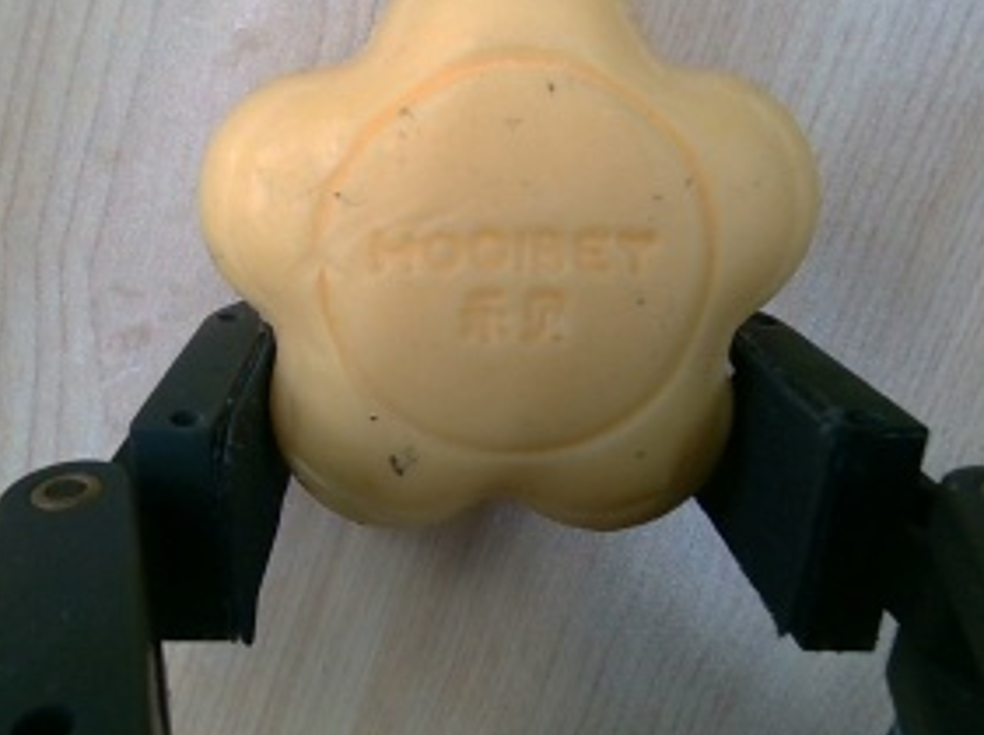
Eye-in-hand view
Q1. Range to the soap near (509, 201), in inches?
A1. About 2.5 in.

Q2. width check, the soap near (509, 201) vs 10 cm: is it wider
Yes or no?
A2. No.

